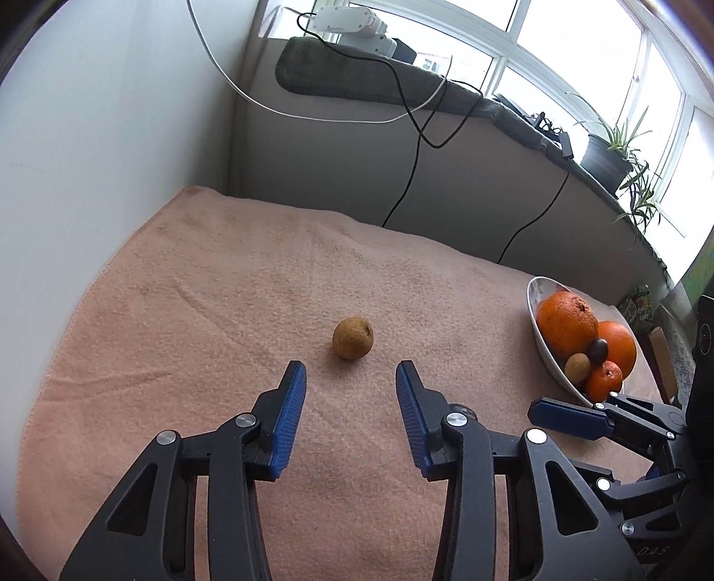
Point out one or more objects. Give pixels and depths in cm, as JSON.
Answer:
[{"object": "brown fruit", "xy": [352, 338], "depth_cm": 15.6}]

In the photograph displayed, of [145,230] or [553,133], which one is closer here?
[145,230]

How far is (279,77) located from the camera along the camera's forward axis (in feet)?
0.875

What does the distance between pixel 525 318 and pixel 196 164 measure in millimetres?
408

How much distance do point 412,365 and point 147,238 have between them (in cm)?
22.2

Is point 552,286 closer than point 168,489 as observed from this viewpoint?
No

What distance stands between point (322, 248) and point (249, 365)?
0.125 m

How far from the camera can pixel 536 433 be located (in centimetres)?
6.4

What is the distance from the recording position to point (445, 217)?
0.419 m

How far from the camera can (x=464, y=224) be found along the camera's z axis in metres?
0.426

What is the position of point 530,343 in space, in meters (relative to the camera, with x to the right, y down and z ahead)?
(0.176, 0.046, 0.226)

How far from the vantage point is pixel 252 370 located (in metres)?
0.143

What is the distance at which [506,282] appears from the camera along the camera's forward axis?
11.53 inches

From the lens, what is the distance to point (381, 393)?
0.516ft

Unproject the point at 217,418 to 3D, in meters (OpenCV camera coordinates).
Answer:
(-0.068, 0.062, 0.118)

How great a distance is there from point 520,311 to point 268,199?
15.34 inches

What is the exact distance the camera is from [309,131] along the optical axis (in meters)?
0.332

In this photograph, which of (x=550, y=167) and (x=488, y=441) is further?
(x=550, y=167)
